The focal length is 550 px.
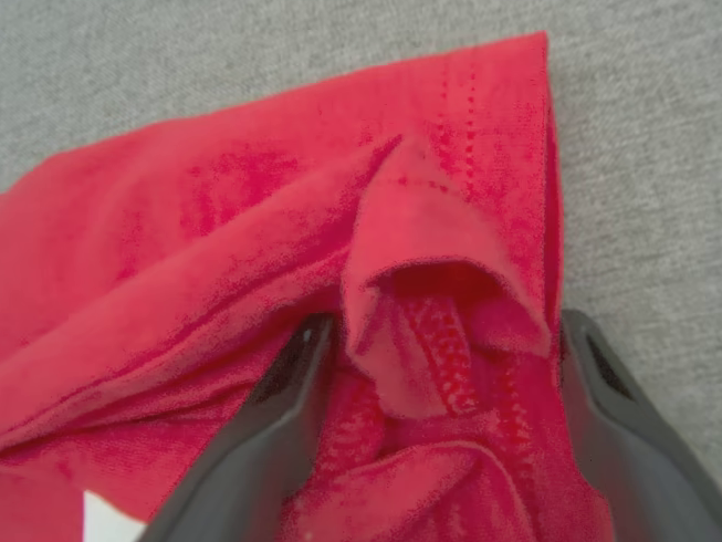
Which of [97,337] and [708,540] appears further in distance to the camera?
[97,337]

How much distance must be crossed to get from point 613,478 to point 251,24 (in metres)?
0.127

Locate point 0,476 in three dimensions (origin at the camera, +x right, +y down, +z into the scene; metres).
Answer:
(-0.085, 0.049, 0.136)

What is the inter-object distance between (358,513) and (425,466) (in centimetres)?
1.4

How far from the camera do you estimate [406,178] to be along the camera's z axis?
0.092m

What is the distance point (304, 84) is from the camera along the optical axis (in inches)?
4.96

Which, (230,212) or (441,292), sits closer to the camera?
(441,292)

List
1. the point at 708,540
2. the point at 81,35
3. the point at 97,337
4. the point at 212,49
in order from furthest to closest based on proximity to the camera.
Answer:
the point at 81,35, the point at 212,49, the point at 97,337, the point at 708,540

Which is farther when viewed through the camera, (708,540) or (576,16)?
(576,16)

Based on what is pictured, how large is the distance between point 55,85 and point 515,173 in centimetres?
14.2

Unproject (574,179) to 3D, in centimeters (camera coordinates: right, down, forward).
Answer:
(3.9, -1.6, 9.5)

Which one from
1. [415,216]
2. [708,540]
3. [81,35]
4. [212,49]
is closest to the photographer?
[708,540]

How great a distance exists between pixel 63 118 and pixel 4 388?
0.078 meters

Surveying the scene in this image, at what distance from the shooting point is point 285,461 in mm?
81

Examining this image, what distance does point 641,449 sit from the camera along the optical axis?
6.7cm

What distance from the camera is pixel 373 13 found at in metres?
0.122

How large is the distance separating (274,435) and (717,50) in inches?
3.80

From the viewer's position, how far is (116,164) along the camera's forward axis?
5.13 inches

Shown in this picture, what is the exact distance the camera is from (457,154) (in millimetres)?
98

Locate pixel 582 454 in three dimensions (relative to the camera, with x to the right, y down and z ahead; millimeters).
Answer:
(34, 28, 80)

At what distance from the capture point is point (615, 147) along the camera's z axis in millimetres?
93

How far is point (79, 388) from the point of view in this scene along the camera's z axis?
116mm

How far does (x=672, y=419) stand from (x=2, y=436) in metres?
0.136
